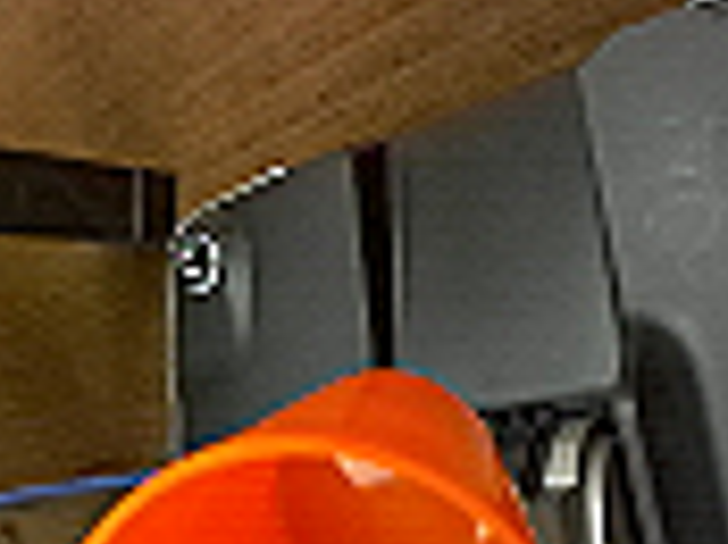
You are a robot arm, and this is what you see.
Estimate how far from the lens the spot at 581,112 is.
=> ~53.2cm
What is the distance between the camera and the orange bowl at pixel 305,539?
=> ~18.1cm
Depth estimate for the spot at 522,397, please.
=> ~51.4cm
